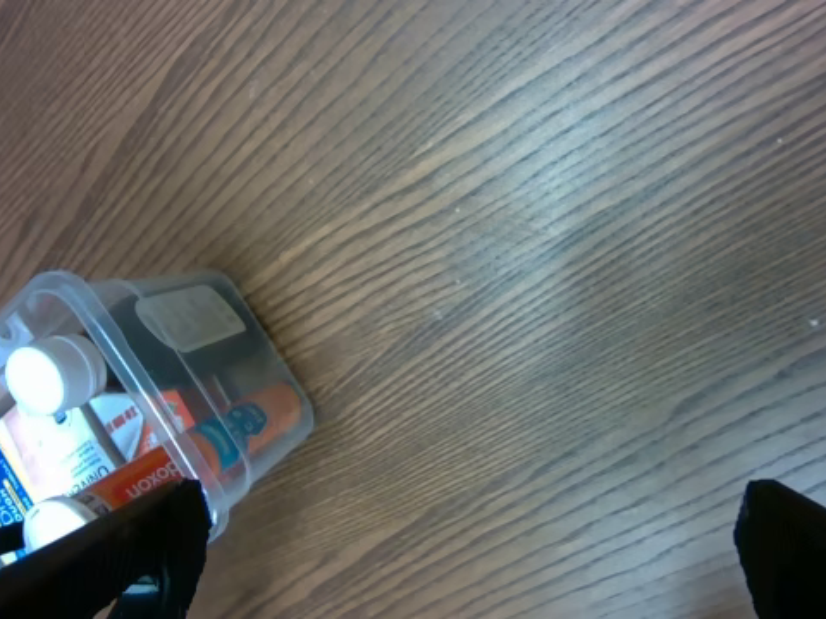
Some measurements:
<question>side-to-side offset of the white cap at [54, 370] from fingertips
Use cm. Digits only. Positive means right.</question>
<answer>-15.9</answer>
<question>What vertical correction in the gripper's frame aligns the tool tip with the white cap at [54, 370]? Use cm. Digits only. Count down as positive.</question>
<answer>3.9</answer>
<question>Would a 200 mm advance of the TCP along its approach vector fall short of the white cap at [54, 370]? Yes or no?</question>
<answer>no</answer>
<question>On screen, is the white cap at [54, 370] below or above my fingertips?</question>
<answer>above</answer>
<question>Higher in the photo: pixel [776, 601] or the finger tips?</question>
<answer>the finger tips</answer>
